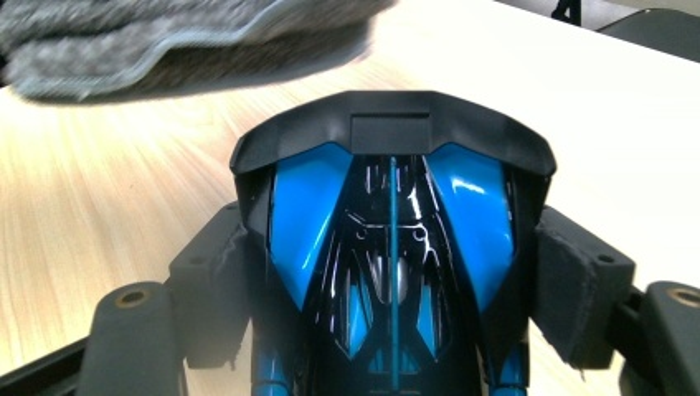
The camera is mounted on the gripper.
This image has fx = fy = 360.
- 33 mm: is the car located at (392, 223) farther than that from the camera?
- Yes.
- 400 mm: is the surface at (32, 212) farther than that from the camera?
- No.
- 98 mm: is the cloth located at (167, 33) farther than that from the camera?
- Yes.
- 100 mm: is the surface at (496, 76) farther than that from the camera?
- Yes.
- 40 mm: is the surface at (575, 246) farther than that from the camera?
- Yes.
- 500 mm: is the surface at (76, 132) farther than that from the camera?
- No.
